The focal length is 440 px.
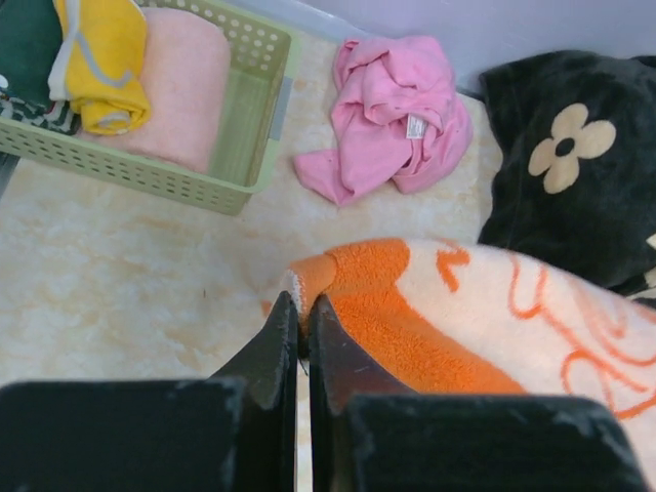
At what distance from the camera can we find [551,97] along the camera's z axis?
585mm

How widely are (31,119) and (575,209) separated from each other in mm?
567

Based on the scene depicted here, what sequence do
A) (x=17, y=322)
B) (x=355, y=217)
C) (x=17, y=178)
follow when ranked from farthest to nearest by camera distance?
(x=355, y=217) > (x=17, y=178) > (x=17, y=322)

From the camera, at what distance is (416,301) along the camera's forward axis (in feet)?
0.60

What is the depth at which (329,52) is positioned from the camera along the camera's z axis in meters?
0.61

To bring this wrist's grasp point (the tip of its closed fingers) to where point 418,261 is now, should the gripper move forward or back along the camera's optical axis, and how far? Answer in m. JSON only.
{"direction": "forward", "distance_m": 0.036}

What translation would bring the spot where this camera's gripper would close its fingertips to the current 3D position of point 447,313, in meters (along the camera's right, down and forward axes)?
(0.057, 0.009, 0.039)

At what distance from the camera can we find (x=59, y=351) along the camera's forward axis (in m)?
0.38

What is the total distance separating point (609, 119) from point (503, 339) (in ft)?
1.49

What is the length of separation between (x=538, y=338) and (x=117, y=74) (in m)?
0.38

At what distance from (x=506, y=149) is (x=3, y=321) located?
0.64 meters

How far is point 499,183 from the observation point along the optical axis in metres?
0.62

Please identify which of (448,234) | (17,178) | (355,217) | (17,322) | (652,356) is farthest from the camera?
(448,234)

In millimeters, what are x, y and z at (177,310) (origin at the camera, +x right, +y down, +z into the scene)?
(-149, 63, 431)

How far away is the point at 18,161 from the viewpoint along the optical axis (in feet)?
1.39

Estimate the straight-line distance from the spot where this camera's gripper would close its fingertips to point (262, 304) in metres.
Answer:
0.32

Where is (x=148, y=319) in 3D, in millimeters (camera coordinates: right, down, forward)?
(-174, 71, 419)

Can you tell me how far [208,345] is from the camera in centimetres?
43.2

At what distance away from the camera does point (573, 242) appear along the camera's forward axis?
50.8cm

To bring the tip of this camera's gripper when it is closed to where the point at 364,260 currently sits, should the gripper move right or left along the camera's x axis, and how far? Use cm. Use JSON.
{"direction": "right", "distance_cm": 2.2}

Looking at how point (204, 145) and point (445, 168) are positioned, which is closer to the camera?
point (204, 145)

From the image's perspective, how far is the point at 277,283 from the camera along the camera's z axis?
1.561 feet

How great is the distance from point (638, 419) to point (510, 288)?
9.1cm

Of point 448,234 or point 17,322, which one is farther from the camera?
point 448,234

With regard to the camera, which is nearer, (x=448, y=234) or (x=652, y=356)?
(x=652, y=356)

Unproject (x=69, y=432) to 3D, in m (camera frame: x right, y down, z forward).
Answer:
(-0.018, 0.013, 0.030)

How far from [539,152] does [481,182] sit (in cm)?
8.2
